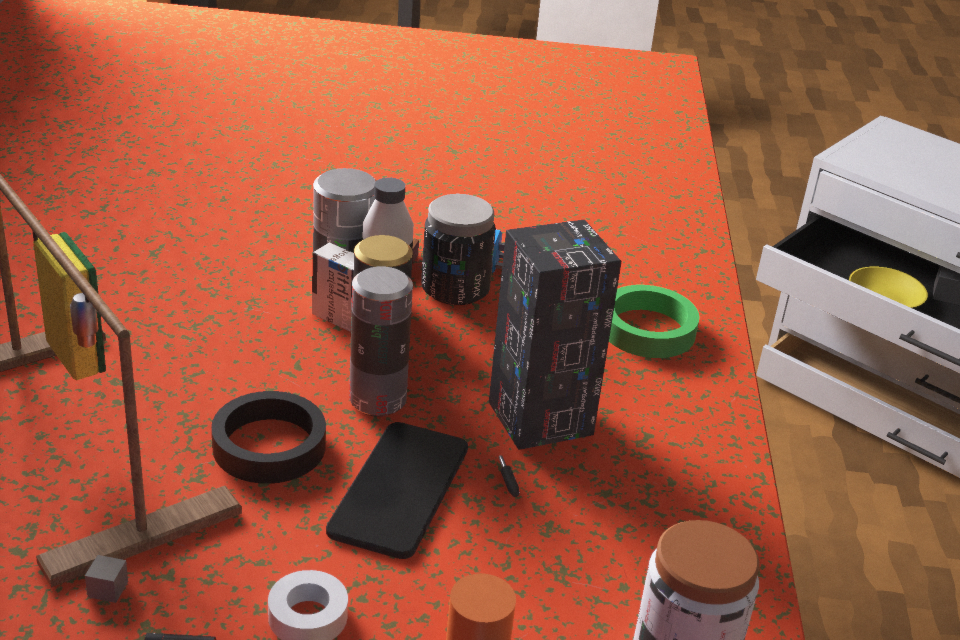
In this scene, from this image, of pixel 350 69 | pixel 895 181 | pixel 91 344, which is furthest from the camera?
pixel 895 181

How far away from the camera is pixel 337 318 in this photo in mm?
1302

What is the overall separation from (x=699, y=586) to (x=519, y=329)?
0.32 metres

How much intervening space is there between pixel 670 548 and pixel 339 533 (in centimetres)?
28.7

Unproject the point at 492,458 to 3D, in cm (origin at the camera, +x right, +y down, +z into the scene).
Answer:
(1.1, 12.3, 115.5)

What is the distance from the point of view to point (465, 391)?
1234 mm

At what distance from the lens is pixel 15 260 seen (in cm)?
136.3

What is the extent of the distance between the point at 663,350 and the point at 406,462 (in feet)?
1.03

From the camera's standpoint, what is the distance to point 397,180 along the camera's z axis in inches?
49.87

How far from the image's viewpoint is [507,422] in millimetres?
1182

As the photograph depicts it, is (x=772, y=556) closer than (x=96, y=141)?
Yes

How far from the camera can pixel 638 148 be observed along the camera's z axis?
5.568ft

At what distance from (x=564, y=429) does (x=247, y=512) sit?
29.3 cm

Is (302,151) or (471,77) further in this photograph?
(471,77)

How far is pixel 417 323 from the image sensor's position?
1.32 meters

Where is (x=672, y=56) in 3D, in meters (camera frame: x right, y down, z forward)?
(0.292, -0.399, 1.969)

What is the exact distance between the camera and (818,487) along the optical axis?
2571mm
